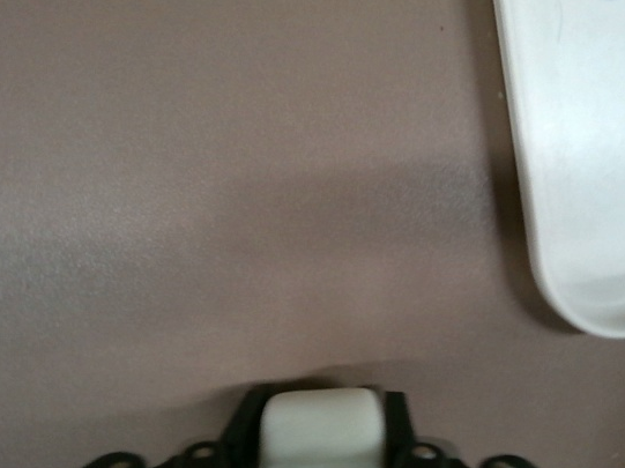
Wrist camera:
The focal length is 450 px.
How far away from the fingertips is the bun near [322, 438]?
0.042 m

